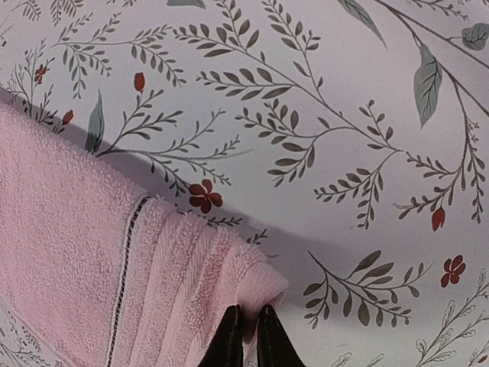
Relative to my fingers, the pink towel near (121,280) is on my left.
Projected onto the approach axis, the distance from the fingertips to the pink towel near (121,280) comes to 2 cm.
